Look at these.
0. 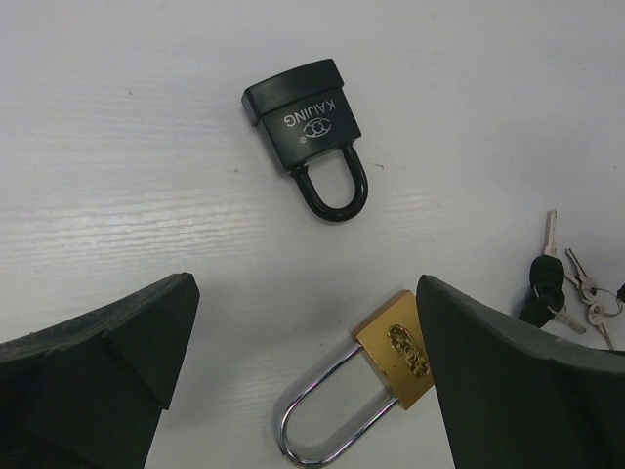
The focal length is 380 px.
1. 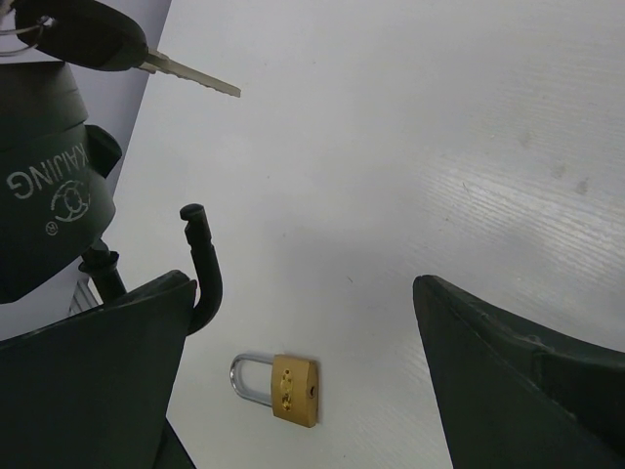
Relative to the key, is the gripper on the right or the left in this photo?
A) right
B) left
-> A
